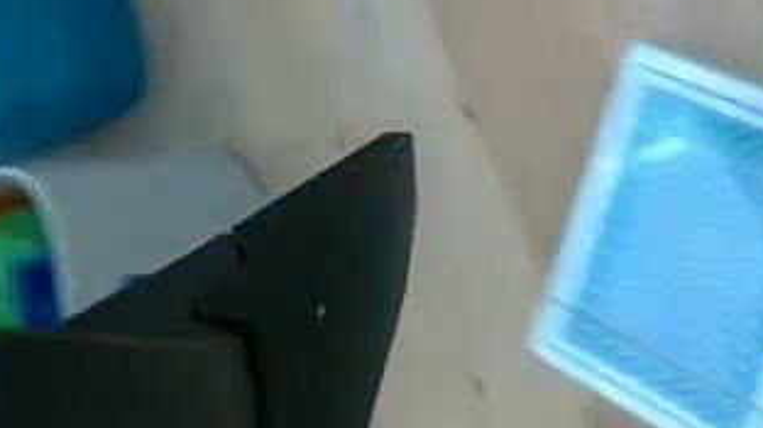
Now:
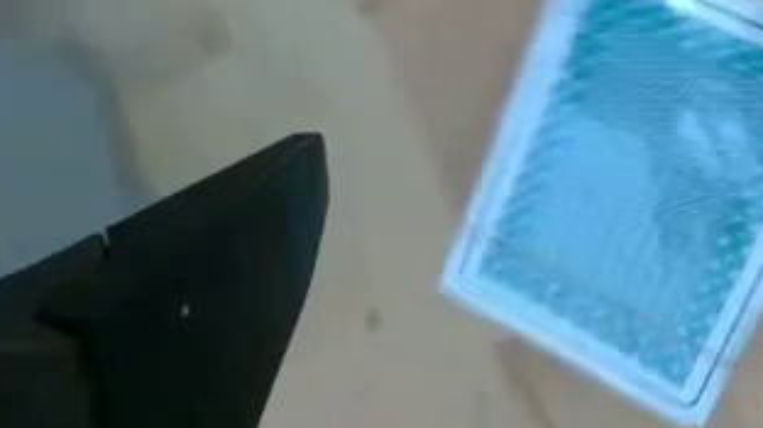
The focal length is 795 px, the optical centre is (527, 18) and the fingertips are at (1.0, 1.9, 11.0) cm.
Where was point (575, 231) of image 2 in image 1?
[640, 302]
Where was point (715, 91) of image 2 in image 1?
[749, 176]
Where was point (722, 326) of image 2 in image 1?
out of view
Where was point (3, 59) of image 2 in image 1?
[187, 160]
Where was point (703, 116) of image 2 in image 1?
[740, 197]
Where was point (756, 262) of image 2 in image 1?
out of view
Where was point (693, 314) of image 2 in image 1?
[742, 374]
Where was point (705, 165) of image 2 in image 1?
[744, 240]
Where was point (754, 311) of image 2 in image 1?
out of view
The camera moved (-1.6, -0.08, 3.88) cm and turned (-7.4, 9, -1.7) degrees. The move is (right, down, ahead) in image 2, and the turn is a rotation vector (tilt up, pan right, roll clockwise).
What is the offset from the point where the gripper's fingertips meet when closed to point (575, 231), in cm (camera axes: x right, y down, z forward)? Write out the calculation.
Match in image 1: (640, 302)
Lens distortion: small
With the camera's turn undone = (640, 302) rotated by (7.4, -9, 1.7) degrees = (506, 190)
Parallax in x = 506 - 575 = -69 px
Pixels from centre = 506 - 527 = -21 px
Depth = (focal length * move right - pixels from centre * move ahead) / parallax = (795 * (-1.6) - (-21) * 3.88) / (-69) = (-1272 - (-81.48)) / (-69) = -1190.52 / (-69) = 17.3 cm
Right of the camera = (x - centre x) * depth / focal length = (575 - 527) * 17.3 / 795 = 1.0 cm
Down from the camera = (y - centre y) * depth / focal length = (231 - 18) * 17.3 / 795 = 4.6 cm
From the fingertips = (right, down, depth) - fingertips = (1.0, 4.6, 17.3) - (1.0, 1.9, 11.0) = (0.0, 2.7, 6.3) cm
Would the fingertips close on that exact spot? no
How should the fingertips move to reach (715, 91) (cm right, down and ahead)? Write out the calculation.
Match in image 1: (749, 176)
Lens distortion: small
With the camera's turn undone = (749, 176) rotated by (7.4, -9, 1.7) degrees = (613, 72)
Parallax in x = 613 - 715 = -102 px
Pixels from centre = 613 - 527 = 86 px
Depth = (focal length * move right - pixels from centre * move ahead) / parallax = (795 * (-1.6) - 86 * 3.88) / (-102) = (-1272 - 333.68) / (-102) = -1605.68 / (-102) = 15.7 cm
Right of the camera = (x - centre x) * depth / focal length = (715 - 527) * 15.7 / 795 = 3.7 cm
Down from the camera = (y - centre y) * depth / focal length = (91 - 18) * 15.7 / 795 = 1.4 cm
From the fingertips = (right, down, depth) - fingertips = (3.7, 1.4, 15.7) - (1.0, 1.9, 11.0) = (2.7, -0.5, 4.7) cm
Would the fingertips close on that exact spot? no
